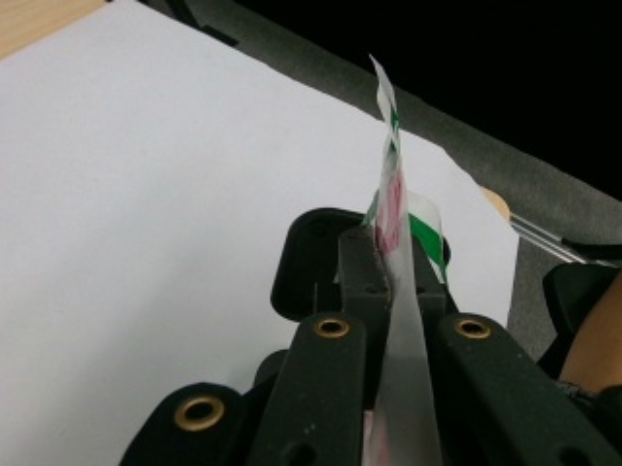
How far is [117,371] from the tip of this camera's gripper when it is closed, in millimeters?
226

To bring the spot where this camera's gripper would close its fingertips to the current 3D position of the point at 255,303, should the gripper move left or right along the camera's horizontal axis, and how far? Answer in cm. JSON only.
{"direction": "left", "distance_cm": 5.8}

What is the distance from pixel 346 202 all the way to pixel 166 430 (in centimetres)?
34.2

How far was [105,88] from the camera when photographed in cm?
40.3

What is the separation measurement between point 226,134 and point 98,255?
16.0 cm

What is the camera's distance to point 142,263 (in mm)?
316

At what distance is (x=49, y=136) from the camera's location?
1.181 feet

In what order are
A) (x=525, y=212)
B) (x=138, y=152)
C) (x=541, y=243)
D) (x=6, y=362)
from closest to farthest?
(x=6, y=362) < (x=138, y=152) < (x=541, y=243) < (x=525, y=212)

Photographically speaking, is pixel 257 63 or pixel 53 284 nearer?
pixel 53 284

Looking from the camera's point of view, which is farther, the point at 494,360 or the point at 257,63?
the point at 257,63

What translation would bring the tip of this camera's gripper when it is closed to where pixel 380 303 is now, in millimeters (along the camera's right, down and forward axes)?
(-3, 7, -29)

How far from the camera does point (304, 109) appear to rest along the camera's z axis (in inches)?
17.55

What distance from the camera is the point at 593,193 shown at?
1547 millimetres

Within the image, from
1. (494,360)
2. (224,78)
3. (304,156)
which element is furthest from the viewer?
(224,78)

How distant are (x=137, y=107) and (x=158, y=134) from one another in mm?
39

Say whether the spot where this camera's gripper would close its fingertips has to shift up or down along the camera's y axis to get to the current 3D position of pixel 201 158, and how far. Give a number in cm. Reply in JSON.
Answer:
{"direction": "up", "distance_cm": 7.4}

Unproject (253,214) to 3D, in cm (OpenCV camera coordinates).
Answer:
(-4.8, -1.6, 36.0)

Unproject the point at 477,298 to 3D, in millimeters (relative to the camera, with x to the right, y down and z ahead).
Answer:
(145, 57, 359)

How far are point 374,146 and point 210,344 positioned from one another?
259mm

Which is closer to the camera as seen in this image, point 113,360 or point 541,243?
point 113,360

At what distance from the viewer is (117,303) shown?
296 millimetres

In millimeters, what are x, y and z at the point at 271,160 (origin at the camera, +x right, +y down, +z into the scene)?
(-37, -68, 398)

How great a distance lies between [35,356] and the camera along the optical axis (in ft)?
0.88

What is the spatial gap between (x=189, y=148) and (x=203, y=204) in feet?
0.21

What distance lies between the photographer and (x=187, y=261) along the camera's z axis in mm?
325

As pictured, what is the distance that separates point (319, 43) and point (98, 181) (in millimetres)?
1373

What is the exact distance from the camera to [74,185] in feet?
1.11
